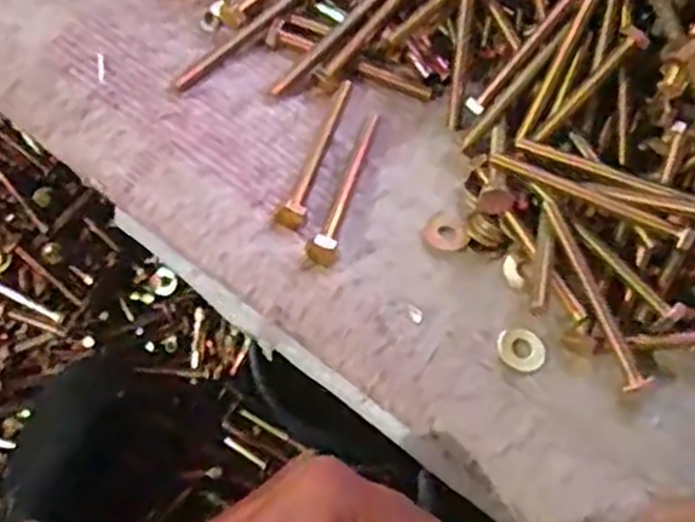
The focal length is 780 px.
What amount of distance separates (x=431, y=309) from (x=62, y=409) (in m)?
0.502

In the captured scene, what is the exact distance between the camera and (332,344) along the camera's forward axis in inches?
15.26

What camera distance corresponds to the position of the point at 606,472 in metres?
0.368

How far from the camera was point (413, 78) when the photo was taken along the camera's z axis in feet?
1.562

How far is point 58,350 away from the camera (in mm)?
774

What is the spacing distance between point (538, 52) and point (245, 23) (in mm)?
174

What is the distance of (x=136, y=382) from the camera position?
78.1 cm

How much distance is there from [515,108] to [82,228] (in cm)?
54.1

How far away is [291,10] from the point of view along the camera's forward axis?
475mm

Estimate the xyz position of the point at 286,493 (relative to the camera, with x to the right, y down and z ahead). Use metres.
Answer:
(-0.024, 0.090, 0.304)

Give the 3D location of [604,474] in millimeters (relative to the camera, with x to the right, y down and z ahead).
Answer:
(119, 98, 367)

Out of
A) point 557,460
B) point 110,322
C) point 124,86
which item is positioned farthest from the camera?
point 110,322

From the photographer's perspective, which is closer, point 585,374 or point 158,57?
point 585,374

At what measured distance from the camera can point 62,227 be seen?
814 millimetres

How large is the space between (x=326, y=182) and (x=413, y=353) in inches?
4.41

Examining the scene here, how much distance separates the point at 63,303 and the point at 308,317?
0.483 meters

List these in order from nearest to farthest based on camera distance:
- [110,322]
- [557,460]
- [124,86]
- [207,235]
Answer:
[557,460], [207,235], [124,86], [110,322]

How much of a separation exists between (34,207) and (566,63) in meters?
0.597

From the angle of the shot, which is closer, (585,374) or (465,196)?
(585,374)

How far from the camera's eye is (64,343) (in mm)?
775

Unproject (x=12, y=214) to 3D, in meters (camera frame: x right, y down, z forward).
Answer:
(-0.350, -0.048, 0.802)

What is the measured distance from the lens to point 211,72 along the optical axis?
1.496 ft

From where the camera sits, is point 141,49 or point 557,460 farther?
point 141,49
